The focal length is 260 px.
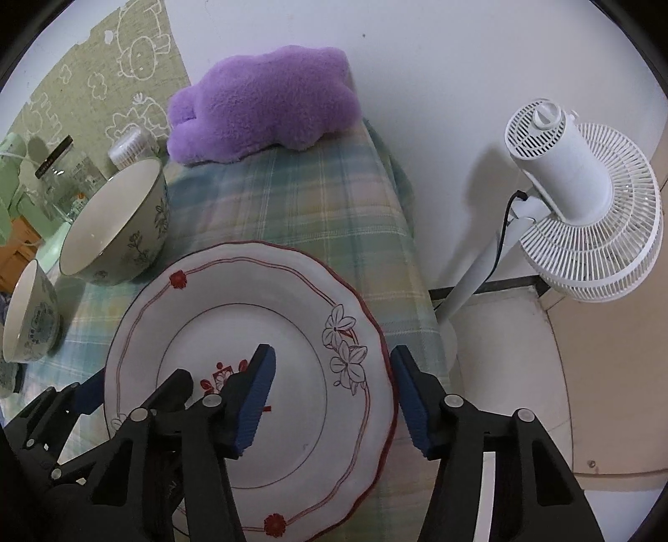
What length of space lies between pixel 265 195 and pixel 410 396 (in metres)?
0.196

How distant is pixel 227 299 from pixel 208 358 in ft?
0.130

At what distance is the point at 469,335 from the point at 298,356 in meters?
0.883

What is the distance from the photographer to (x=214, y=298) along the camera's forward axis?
0.495 feet

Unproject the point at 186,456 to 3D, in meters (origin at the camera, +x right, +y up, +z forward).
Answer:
(-0.040, -0.047, 0.051)

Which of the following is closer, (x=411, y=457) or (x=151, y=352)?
(x=411, y=457)

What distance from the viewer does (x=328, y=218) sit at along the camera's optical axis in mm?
193

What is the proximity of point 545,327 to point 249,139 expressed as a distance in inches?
46.41

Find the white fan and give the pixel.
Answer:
[584, 200]

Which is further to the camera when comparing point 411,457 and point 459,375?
point 459,375

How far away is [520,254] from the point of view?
0.676m

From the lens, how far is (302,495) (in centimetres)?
9.1

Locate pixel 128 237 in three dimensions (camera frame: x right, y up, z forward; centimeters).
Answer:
(-13.3, 3.2, 12.8)

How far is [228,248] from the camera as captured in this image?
0.486ft

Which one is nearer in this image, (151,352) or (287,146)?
(151,352)

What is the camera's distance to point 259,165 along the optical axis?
0.789 feet

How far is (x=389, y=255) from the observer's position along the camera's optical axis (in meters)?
0.171

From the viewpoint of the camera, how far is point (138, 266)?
0.155 metres
